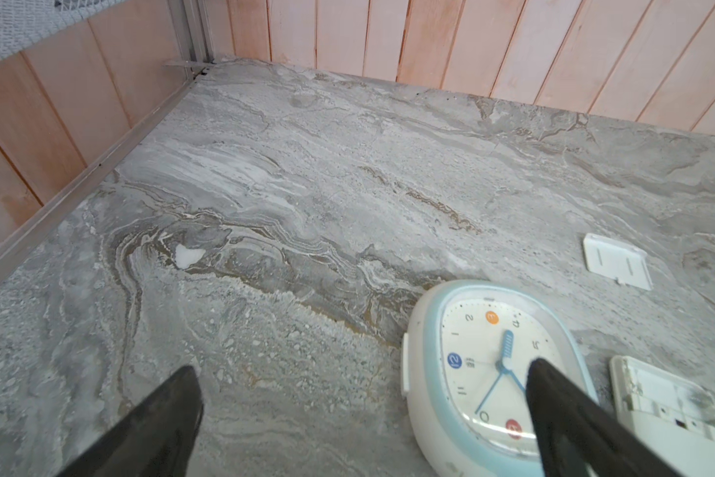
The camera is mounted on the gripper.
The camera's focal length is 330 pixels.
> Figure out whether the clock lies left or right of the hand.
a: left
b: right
b: right
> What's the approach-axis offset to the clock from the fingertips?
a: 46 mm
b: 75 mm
b: 75 mm
